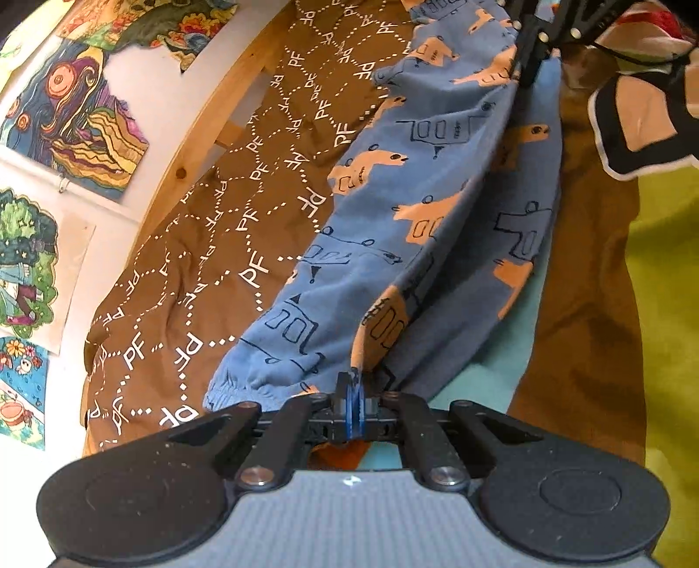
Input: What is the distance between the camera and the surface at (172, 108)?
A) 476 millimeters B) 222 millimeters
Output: A
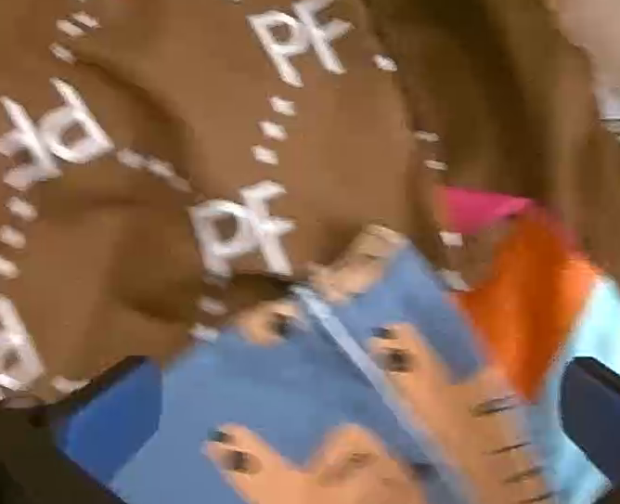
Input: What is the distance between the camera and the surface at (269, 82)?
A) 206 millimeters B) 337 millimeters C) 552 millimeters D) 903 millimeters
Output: A
